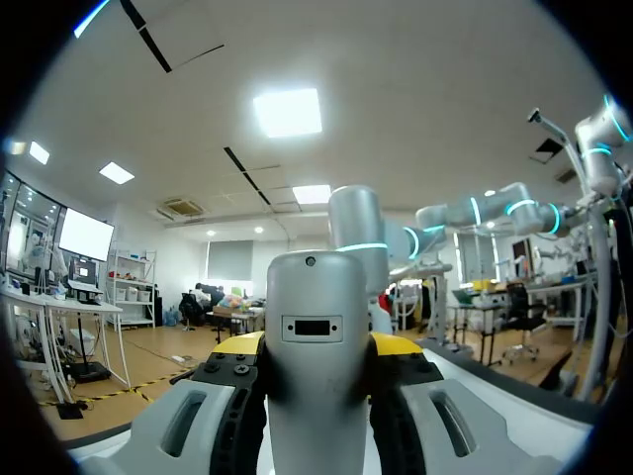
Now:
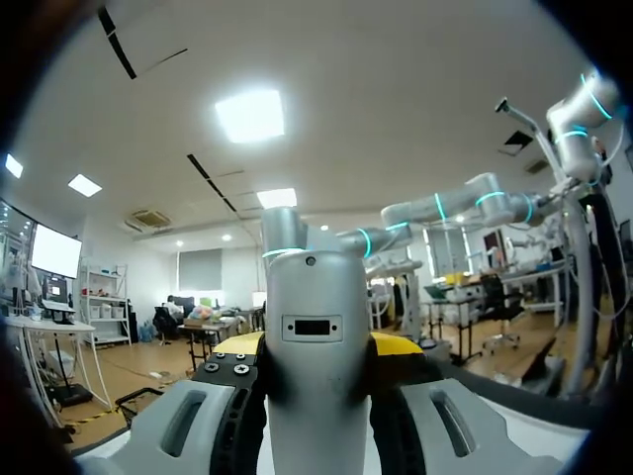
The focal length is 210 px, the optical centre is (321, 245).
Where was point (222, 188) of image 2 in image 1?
[257, 181]
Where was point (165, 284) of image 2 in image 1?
[194, 272]
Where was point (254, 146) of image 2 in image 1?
[291, 142]
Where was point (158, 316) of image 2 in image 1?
[185, 302]
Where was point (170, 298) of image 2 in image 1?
[198, 285]
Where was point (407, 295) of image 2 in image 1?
[436, 298]
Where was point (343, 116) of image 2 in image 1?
[380, 115]
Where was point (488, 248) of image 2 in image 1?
[516, 257]
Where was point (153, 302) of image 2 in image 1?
[181, 288]
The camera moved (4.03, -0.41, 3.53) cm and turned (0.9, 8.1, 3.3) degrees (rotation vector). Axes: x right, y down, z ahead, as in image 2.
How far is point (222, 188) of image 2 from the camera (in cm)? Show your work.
In image 1: (257, 181)
Lens distortion: too large to triangulate
Depth ≈ 284.6 cm
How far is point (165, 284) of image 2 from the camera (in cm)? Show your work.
In image 1: (194, 272)
Lens distortion: too large to triangulate
Depth ≈ 474.1 cm
